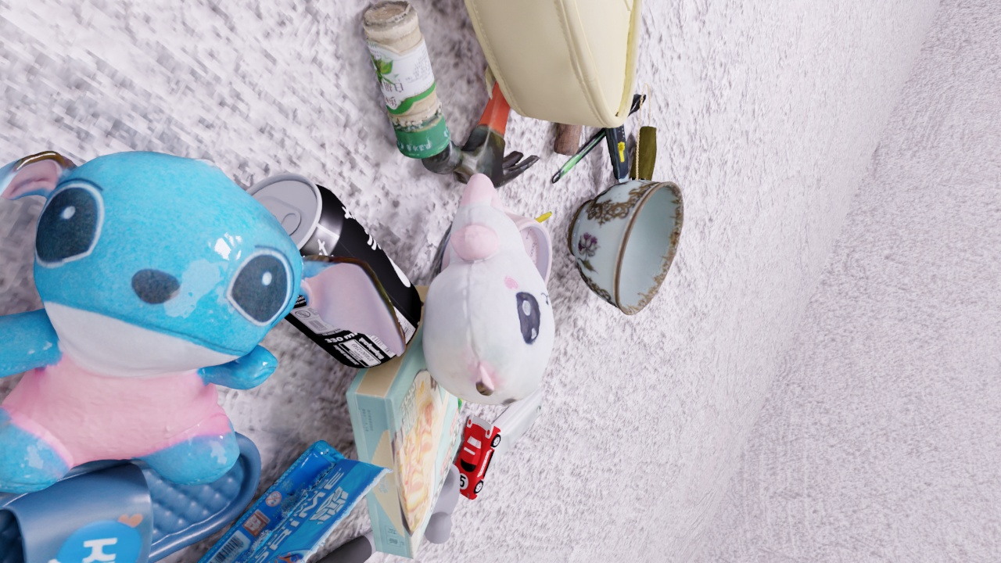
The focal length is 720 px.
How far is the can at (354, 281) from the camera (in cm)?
49.0
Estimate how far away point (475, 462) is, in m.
0.78
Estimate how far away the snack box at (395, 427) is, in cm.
62.4
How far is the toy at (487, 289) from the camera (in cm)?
56.1
